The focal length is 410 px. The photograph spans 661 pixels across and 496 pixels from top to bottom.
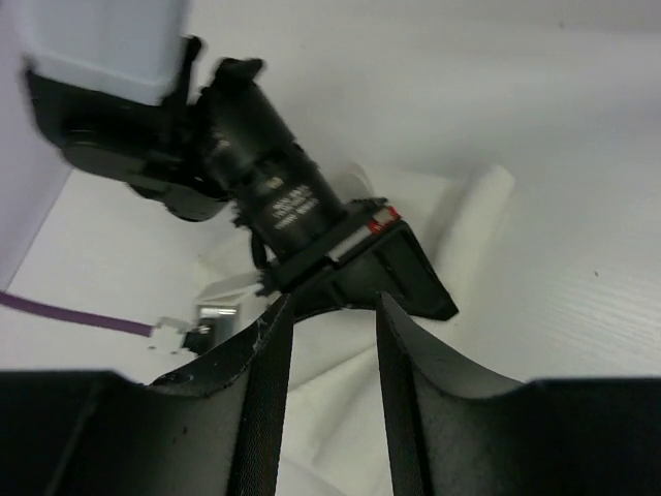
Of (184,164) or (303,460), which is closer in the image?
(184,164)

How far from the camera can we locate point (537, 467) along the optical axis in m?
0.04

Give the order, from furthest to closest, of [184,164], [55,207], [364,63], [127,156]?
[55,207]
[364,63]
[184,164]
[127,156]

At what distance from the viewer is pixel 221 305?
263 millimetres

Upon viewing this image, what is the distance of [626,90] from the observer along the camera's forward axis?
27.4 cm

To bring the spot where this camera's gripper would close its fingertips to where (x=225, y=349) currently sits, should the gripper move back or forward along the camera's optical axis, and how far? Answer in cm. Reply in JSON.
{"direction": "back", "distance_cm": 5.6}

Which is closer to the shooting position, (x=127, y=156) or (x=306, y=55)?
(x=127, y=156)

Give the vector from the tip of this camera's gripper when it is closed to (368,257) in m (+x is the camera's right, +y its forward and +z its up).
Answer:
(0.021, 0.098, 0.014)

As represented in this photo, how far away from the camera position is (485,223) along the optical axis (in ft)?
0.95

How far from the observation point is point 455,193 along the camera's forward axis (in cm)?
30.6

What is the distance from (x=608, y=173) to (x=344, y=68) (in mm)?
239

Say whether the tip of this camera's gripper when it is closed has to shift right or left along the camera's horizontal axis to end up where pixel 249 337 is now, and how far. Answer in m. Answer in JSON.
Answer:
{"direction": "left", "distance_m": 0.020}

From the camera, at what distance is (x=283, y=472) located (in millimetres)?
308

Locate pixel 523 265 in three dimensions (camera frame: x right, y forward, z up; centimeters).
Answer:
(12.7, 27.4, -1.0)

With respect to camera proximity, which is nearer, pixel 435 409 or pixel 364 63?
pixel 435 409

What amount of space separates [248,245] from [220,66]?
0.18m

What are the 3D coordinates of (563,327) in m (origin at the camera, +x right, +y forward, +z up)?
(0.145, 0.256, -0.049)

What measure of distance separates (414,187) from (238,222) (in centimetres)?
14.7

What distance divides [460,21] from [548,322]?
0.841 feet

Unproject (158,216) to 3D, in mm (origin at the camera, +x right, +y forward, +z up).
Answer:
(-192, 435, 36)

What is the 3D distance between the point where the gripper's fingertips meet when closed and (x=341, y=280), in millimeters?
101

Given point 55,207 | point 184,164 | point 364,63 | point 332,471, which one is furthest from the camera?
point 55,207

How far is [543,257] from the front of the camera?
0.27m

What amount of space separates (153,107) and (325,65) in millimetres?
241

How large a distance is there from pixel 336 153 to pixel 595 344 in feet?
0.80

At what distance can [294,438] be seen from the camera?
310mm

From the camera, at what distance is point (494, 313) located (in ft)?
0.90
